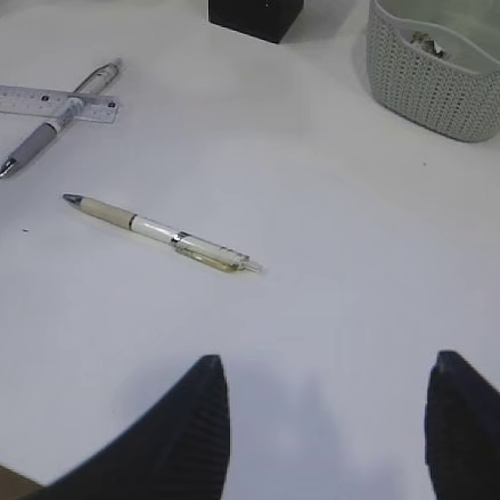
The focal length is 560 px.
how far in front of the tool tip is the basket near 457,65, along the approach
Give it in metres. Answer in JSON. Answer: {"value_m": 0.337}
State the lateral offset of the basket near 457,65 with respect to the gripper tips. Give it in metres. Answer in JSON. Positive means left. Answer: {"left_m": -0.105}
Find how much the basket near 457,65 is above or below the end effector axis, per the wrist camera. Give it in metres. Answer in JSON. Count up as positive. Answer: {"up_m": 0.026}
